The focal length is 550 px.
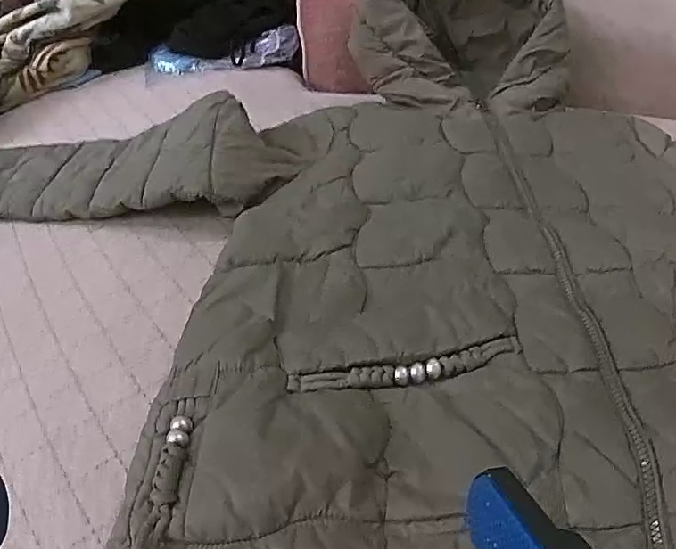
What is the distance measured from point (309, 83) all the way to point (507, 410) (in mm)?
629

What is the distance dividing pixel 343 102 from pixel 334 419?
54.0 centimetres

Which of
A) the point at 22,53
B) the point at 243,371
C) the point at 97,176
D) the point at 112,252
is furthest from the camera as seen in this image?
the point at 22,53

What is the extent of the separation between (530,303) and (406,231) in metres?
0.104

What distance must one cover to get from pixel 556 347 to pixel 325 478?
6.15 inches

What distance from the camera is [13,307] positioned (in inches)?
14.99

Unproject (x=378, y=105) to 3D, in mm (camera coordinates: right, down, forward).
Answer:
(50, -191, 604)

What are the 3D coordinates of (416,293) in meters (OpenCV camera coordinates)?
(0.048, 0.011, 0.334)

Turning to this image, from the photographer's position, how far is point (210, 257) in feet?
1.394

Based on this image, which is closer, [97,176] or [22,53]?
[97,176]

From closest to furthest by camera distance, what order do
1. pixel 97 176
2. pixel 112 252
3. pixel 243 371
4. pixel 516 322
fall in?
pixel 243 371, pixel 516 322, pixel 112 252, pixel 97 176

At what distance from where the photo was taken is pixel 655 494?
8.60 inches

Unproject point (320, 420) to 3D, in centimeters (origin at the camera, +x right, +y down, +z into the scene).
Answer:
(-0.7, 6.9, 25.3)

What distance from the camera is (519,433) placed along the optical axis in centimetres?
24.8

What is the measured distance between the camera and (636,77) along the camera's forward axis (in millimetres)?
679

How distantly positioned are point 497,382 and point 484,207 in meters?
0.198

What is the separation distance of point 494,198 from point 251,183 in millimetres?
202

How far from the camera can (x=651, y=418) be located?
253mm

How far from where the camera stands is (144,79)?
0.757 meters

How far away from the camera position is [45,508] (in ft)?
0.812

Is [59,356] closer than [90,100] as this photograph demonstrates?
Yes

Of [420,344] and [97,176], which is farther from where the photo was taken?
[97,176]

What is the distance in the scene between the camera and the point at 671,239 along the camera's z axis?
0.387 meters
